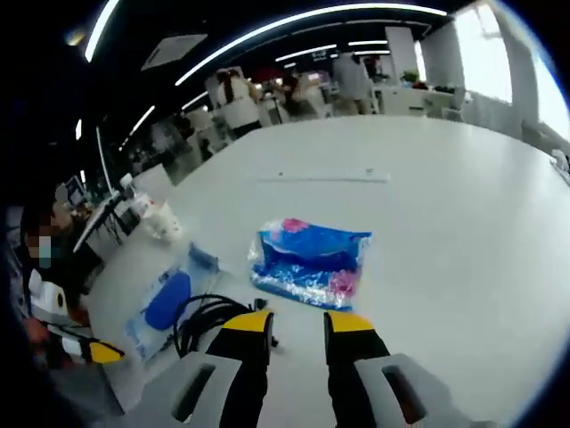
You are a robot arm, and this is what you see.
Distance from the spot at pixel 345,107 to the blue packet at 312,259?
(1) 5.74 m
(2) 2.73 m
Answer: 2
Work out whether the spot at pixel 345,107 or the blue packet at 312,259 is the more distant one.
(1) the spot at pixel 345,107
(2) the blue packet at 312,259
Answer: 1
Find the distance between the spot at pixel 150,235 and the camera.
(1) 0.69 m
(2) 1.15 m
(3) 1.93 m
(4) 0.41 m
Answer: 4
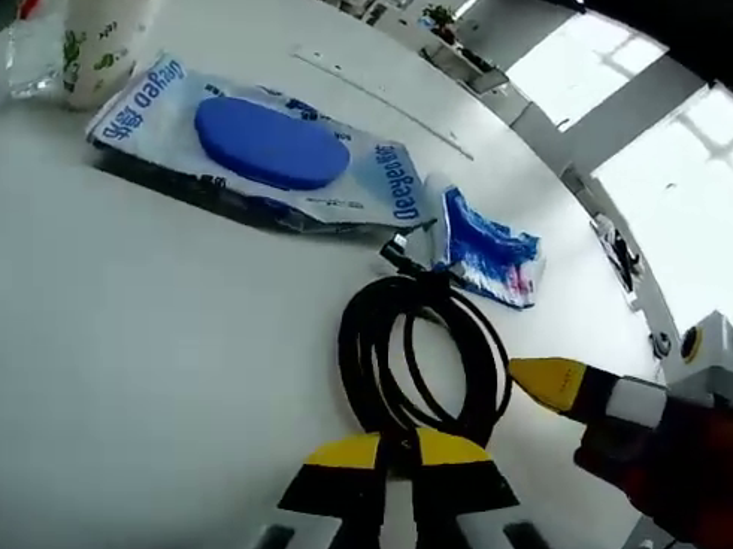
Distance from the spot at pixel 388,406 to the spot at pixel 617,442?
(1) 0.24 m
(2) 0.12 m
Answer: 2
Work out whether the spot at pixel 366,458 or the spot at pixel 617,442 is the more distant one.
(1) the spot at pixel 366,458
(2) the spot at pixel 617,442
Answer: 2
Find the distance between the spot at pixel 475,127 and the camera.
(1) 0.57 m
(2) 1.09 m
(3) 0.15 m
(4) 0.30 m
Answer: 1
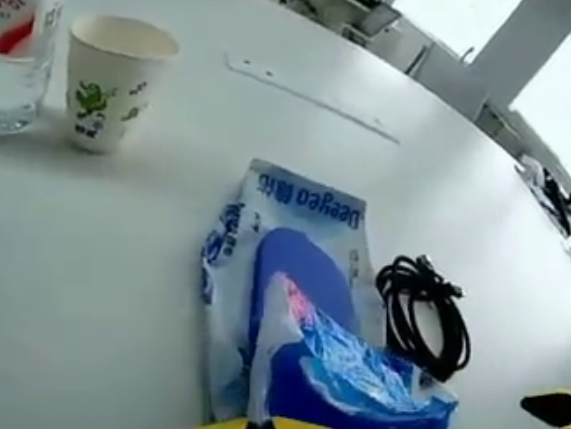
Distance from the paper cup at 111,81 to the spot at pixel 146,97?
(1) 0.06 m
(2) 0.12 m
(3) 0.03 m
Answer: 3
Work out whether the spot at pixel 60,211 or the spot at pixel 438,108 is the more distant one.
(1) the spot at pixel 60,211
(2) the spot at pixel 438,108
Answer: 2
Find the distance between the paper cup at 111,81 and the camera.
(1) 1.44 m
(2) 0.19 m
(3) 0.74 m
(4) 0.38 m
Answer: 2
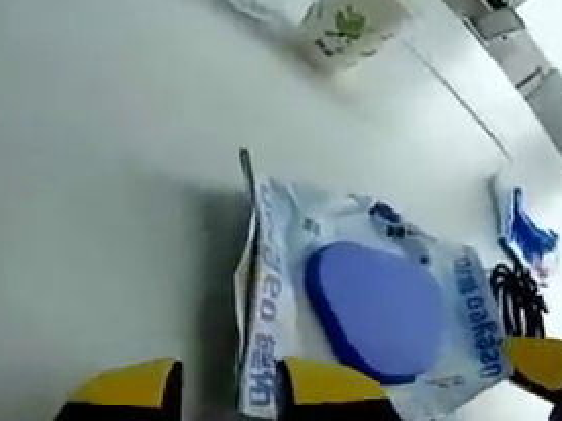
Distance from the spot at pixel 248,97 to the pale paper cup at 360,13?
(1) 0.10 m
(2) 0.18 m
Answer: 1
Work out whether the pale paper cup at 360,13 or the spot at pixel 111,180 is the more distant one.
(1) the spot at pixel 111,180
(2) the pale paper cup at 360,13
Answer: 2
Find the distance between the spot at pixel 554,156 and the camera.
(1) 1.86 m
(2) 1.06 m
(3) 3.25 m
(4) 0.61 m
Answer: 2
